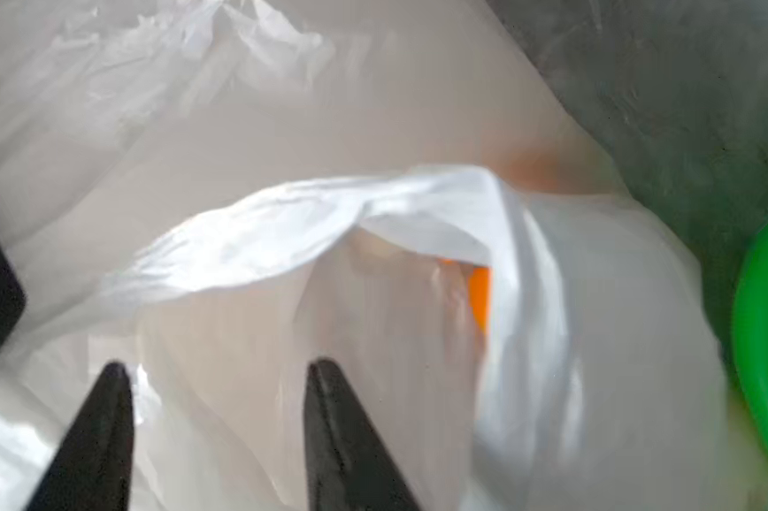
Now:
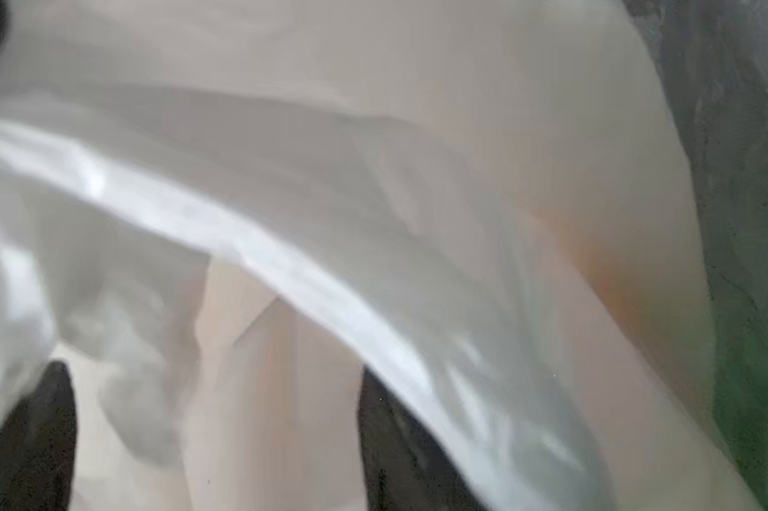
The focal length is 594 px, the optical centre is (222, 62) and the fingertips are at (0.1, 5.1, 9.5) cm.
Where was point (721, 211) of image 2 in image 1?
[649, 64]
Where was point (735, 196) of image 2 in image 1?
[659, 48]
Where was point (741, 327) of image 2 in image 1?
[678, 149]
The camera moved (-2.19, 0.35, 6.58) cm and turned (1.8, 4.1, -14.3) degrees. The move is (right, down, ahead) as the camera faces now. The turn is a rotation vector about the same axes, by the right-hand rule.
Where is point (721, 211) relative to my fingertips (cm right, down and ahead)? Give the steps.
Same point in image 1: (649, 64)
Lens distortion: small
Corrected for the turn = (649, 64) rotated by (-1.8, -4.1, 14.3) degrees = (574, 178)
Shift in x = 574 - 721 = -147 px
Pixels from centre = 574 - 222 = 352 px
Depth = (focal length * move right - pixels from centre * move ahead) / shift = (594 * (-2.19) - 352 * 6.58) / (-147) = (-1300.86 - 2316.16) / (-147) = -3617.02 / (-147) = 24.6 cm
Right of the camera ≈ 20.8 cm
Down from the camera ≈ 5.8 cm
Offset = (right, down, depth) - fingertips = (20.8, 5.8, 24.6) - (0.1, 5.1, 9.5) = (20.7, 0.7, 15.1) cm
Between the fingers? no
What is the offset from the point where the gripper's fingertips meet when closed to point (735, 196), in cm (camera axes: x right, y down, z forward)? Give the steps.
Same point in image 1: (659, 48)
Lens distortion: small
Corrected for the turn = (659, 48) rotated by (-1.8, -4.1, 14.3) degrees = (586, 165)
Shift in x = 586 - 735 = -149 px
Pixels from centre = 586 - 222 = 364 px
Depth = (focal length * move right - pixels from centre * move ahead) / shift = (594 * (-2.19) - 364 * 6.58) / (-149) = (-1300.86 - 2395.12) / (-149) = -3695.98 / (-149) = 24.8 cm
Right of the camera ≈ 21.5 cm
Down from the camera ≈ 5.3 cm
Offset = (right, down, depth) - fingertips = (21.5, 5.3, 24.8) - (0.1, 5.1, 9.5) = (21.4, 0.2, 15.3) cm
Between the fingers? no
